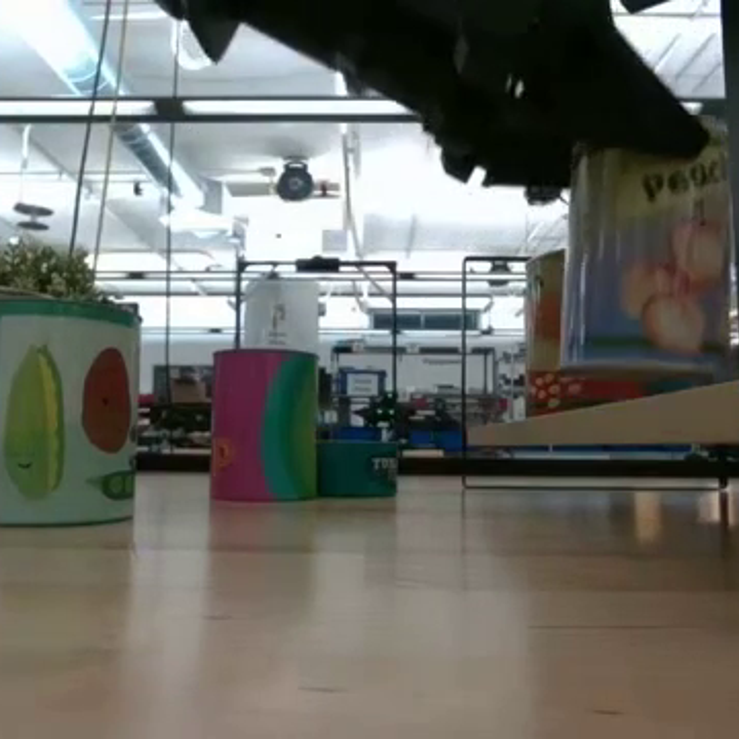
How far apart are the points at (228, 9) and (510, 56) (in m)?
0.155
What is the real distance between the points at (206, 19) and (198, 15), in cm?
0.4
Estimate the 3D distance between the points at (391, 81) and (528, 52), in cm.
7.7
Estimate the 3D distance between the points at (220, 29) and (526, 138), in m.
0.153
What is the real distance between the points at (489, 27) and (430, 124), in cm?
10.5
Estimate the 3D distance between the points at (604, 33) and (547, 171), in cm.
9.8
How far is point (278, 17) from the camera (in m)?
0.285
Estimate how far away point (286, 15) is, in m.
0.283
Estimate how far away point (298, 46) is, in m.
0.297
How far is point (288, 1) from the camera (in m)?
0.278
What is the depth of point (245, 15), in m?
0.295
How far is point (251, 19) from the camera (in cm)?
29.6
